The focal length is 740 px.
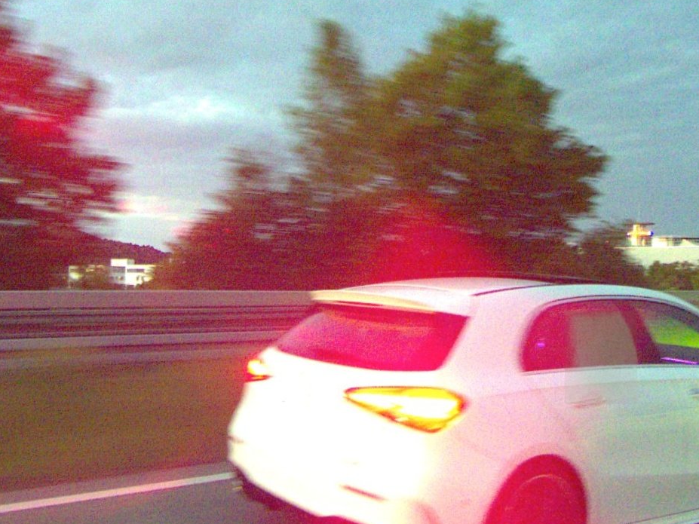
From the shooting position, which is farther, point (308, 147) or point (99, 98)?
point (308, 147)

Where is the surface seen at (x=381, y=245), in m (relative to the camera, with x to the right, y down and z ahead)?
(1.24, -0.64, 30.66)

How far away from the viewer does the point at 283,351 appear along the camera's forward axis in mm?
2856

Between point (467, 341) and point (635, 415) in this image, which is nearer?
point (467, 341)

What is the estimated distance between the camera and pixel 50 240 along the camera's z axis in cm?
2000

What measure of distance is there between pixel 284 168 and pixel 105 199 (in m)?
6.05

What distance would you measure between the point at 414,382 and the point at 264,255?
22.9 m

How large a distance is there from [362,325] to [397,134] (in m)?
24.1

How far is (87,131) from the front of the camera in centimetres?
1986

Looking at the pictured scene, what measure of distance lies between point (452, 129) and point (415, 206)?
297 cm

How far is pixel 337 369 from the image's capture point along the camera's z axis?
289 centimetres

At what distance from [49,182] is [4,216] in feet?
5.44

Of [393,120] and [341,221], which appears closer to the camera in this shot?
[341,221]

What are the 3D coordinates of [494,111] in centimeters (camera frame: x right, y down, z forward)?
(502, -514, 2740)

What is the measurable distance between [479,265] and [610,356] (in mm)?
26158

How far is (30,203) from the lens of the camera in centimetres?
1970

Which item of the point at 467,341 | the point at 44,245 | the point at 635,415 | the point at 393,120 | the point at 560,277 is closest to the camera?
the point at 467,341

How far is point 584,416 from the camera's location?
3605 mm

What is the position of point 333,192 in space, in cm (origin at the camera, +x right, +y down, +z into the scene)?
(-62, -241, 2692)

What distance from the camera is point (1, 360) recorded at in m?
6.90

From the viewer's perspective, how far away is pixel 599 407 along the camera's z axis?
3.72 meters

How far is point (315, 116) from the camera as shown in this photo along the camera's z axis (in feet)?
80.5

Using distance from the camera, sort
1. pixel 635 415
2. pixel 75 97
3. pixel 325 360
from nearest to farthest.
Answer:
pixel 325 360, pixel 635 415, pixel 75 97
